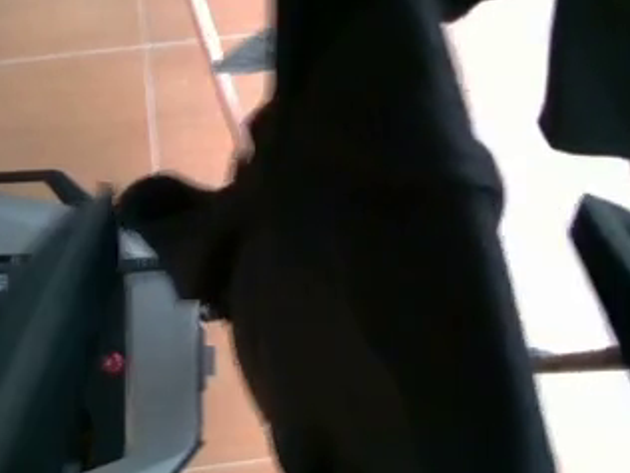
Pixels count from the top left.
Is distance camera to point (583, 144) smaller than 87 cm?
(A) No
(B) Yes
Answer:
B
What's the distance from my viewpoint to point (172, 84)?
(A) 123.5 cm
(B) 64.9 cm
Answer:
A
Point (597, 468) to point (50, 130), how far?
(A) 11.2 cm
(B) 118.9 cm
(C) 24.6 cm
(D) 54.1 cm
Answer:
B
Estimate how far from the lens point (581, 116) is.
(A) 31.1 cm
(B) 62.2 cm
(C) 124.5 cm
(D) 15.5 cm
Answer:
B
